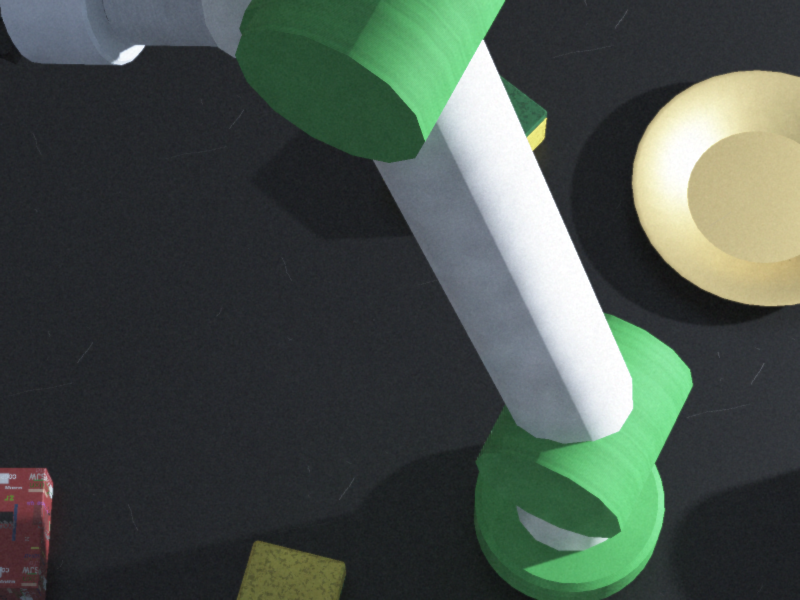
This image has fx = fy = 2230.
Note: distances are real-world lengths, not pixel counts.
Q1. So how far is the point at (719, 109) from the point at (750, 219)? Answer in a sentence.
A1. The actual distance between the point at (719, 109) and the point at (750, 219) is close to 0.08 meters.

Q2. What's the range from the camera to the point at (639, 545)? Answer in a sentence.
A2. The camera's distance to the point at (639, 545) comes out to 1.29 meters.

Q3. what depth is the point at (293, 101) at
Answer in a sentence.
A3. The distance between the lens and the point at (293, 101) is 0.90 meters.

